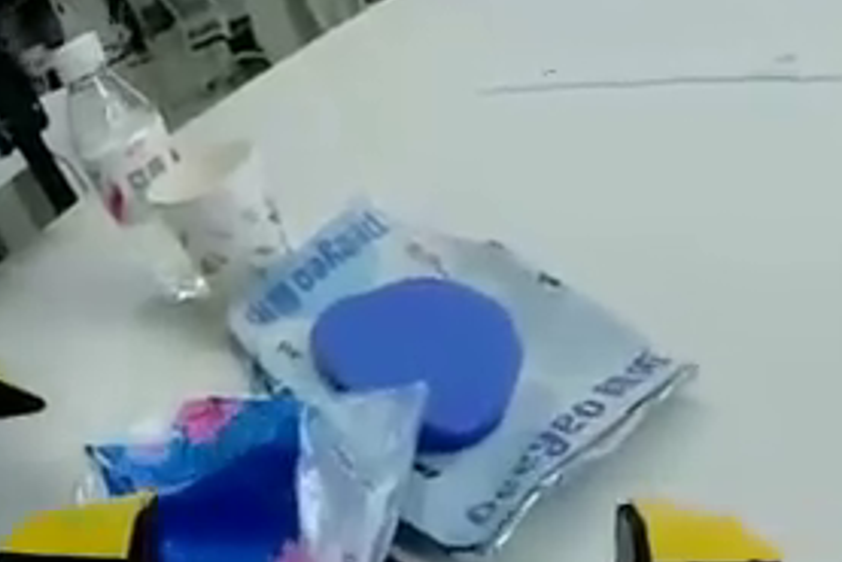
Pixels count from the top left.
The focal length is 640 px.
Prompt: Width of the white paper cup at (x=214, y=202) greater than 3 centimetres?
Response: Yes

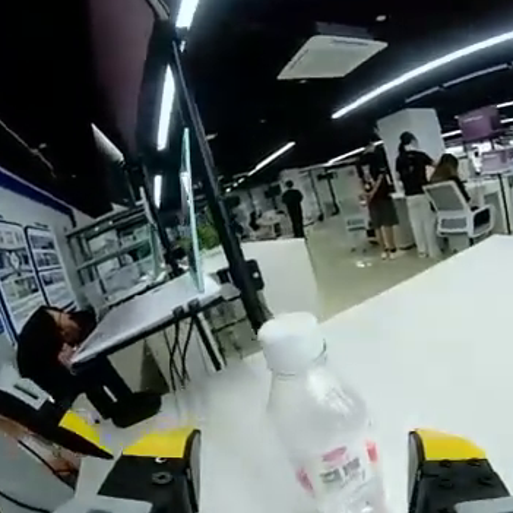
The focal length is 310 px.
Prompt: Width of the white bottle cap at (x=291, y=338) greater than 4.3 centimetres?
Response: No

